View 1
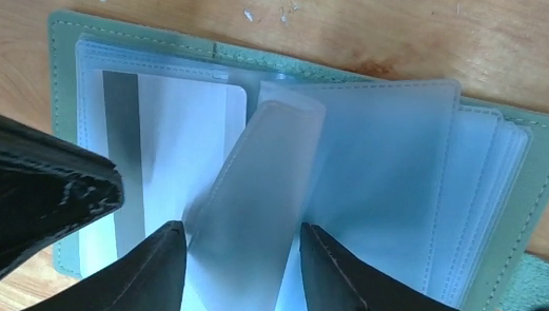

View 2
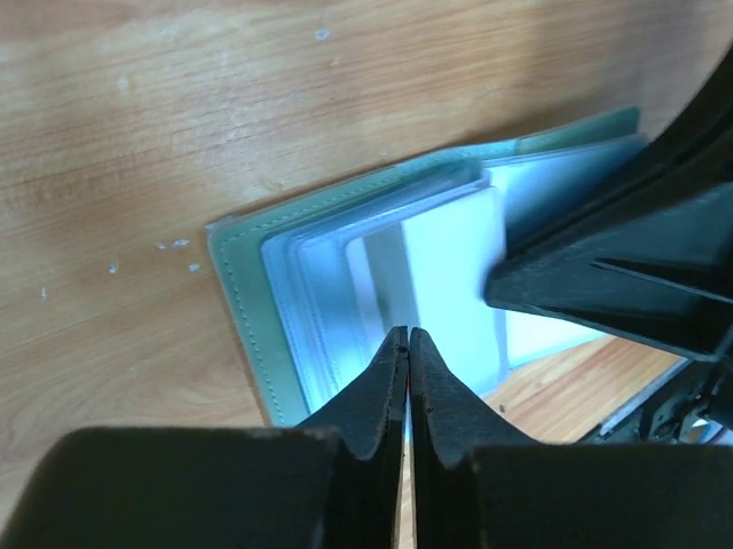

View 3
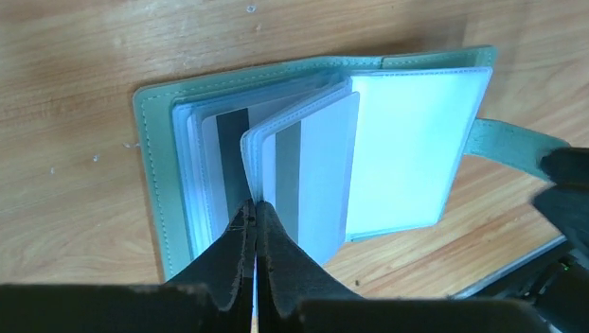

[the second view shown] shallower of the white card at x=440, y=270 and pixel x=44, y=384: pixel x=44, y=384
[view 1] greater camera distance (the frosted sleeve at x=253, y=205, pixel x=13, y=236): the frosted sleeve at x=253, y=205
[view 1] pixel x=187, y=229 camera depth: 0.150 m
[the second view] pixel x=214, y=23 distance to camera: 0.113 m
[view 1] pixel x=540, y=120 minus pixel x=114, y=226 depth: -0.036 m
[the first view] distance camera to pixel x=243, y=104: 0.136 m
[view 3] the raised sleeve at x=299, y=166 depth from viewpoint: 0.152 m
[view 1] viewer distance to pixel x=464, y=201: 0.130 m
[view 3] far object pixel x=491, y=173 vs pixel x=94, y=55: pixel x=491, y=173
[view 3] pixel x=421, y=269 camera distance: 0.301 m
